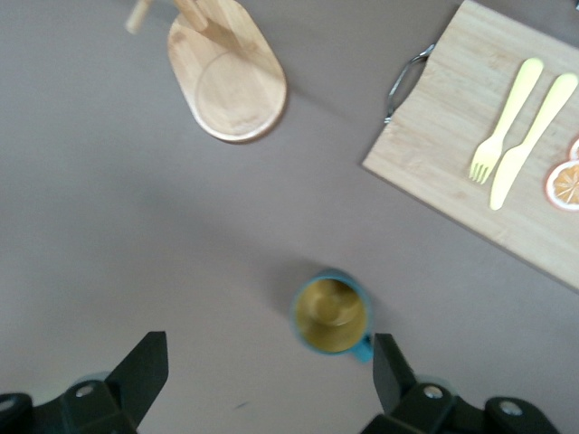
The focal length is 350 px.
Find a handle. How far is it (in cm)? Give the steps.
Location: (531, 68)
Endpoints: (497, 136), (536, 58)
Span in the image = √((536 - 497)² + (136 - 58)²) = 87 px
Actual span ≈ 10.1 cm
Depth = focal length × actual span / span in the image = 350 × 10.1 / 87 = 40.6 cm
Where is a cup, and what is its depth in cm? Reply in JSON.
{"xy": [330, 306], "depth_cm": 45.2}
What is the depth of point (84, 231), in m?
0.526
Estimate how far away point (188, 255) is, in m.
0.496
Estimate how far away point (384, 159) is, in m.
0.439
